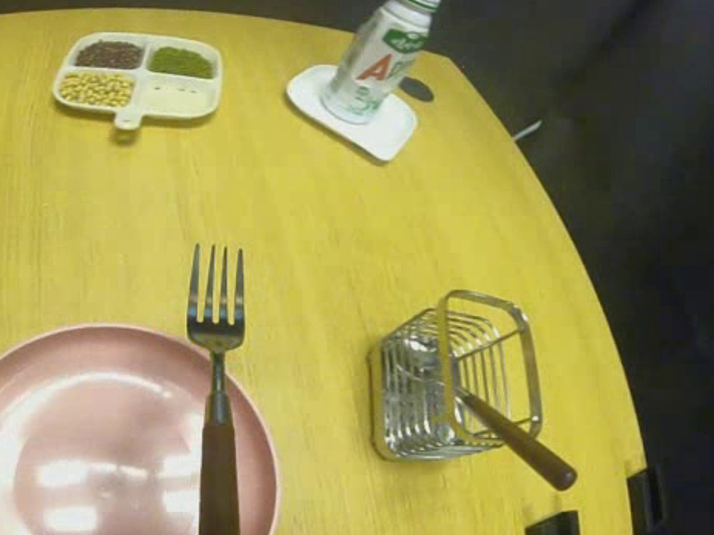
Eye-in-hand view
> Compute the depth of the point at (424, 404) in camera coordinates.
312 millimetres, roughly.
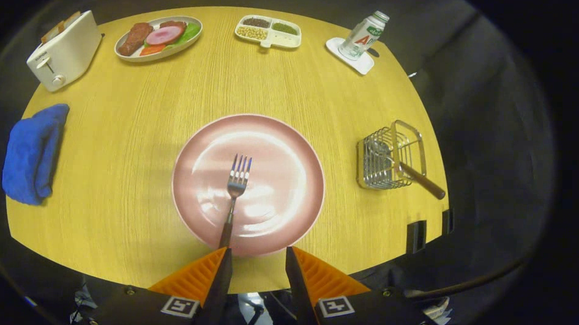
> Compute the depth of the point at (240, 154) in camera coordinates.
265 millimetres, roughly.
